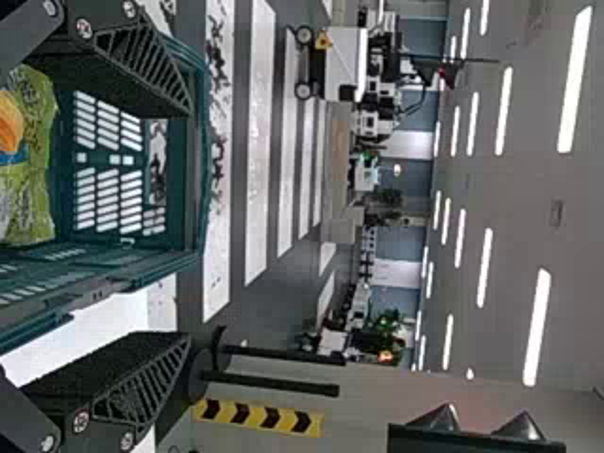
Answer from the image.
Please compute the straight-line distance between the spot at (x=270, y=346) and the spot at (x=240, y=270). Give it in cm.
140.1 centimetres
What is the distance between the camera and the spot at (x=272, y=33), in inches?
136.7 inches
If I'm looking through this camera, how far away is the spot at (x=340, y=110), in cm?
715.6 centimetres
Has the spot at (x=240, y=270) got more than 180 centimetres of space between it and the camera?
yep
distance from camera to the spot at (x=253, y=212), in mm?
3402 millimetres
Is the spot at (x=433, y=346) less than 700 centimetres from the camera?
nope
